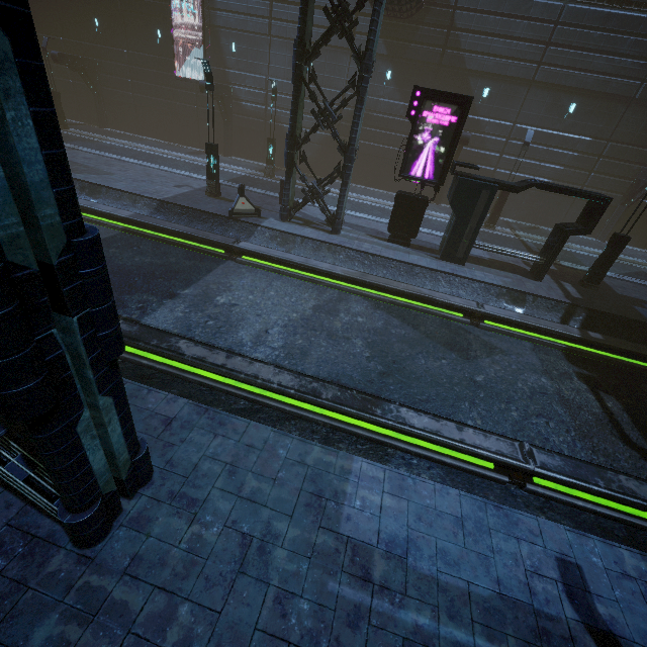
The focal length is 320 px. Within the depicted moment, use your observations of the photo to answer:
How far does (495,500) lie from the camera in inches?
244

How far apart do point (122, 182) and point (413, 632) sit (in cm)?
2021

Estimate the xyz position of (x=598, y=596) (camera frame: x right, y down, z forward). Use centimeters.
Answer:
(378, 375, 443)

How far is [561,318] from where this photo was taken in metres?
13.0

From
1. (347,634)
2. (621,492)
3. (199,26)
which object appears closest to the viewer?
(347,634)

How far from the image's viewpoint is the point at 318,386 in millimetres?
7367

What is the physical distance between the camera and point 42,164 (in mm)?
2230

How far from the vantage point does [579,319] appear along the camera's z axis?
1295 centimetres

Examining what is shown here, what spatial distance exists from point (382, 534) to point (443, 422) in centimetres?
315

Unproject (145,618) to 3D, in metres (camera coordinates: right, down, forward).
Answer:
(-1.95, 3.22, 3.54)

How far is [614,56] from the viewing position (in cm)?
1933

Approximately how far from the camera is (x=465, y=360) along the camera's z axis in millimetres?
10422

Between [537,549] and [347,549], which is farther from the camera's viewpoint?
[537,549]

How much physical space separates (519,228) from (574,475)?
20.7 metres

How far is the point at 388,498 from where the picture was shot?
5094mm

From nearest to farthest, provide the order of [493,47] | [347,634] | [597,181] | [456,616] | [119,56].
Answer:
[347,634], [456,616], [493,47], [597,181], [119,56]

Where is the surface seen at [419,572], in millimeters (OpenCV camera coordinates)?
(1277, 3331, 4324)

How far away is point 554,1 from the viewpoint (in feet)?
62.2

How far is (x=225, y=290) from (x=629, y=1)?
27924 mm

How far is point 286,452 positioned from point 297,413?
6.18ft

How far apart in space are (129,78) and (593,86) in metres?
34.0

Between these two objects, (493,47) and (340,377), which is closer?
(340,377)

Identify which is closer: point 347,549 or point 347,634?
point 347,634
